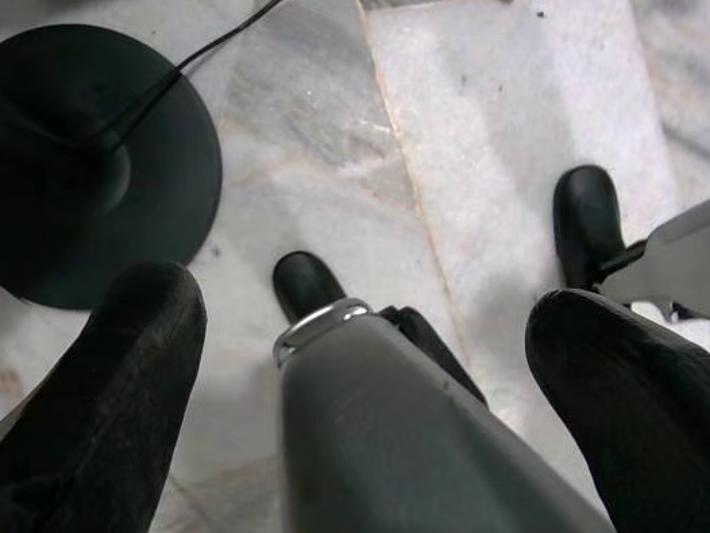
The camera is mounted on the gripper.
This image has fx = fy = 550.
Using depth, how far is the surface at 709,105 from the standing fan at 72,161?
Approx. 0.695 m

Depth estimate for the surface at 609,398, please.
Approx. 0.079 m

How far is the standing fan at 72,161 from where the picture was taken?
Approx. 0.541 m

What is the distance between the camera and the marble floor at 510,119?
Approx. 0.615 m

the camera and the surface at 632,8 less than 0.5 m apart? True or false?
False

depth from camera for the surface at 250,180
Approx. 0.593 m

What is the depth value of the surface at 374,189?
Approx. 0.607 m

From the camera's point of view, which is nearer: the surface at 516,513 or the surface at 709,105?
The surface at 516,513

